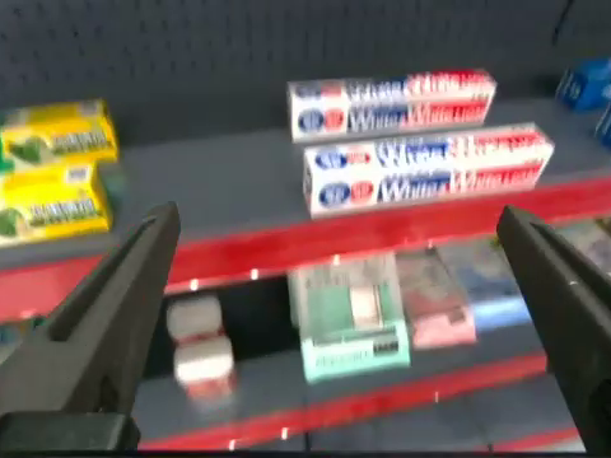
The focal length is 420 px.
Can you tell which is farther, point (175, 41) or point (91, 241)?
point (175, 41)

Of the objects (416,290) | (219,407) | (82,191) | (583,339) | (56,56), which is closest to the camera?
(583,339)

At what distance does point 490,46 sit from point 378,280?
0.375 m

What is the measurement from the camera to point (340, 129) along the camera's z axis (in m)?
0.421

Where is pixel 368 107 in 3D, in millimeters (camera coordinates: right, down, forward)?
(62, -119, 409)

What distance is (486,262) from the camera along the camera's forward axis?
2.518 ft

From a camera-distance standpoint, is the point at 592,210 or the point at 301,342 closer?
the point at 592,210

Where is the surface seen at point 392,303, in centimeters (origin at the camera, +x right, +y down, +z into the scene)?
(14.0, 11.9, 66.5)

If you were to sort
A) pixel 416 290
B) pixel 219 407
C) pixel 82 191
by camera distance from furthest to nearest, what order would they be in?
pixel 416 290
pixel 219 407
pixel 82 191

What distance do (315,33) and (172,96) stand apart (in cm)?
19.3

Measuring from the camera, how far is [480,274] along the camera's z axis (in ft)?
2.454

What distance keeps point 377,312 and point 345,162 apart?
1.263 feet

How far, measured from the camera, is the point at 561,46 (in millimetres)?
589

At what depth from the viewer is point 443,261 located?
0.768 m

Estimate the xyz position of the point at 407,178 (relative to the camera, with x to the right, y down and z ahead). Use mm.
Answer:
(80, -39, 324)

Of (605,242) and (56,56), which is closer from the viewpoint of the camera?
(56,56)

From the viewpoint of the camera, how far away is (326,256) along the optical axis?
14.10 inches

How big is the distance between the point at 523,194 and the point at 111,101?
44.6 cm

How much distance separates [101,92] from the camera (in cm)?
50.1

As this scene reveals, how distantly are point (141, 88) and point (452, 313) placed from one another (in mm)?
576

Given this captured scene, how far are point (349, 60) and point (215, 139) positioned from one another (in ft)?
0.758

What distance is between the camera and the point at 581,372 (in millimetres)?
90

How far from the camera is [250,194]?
0.368 metres
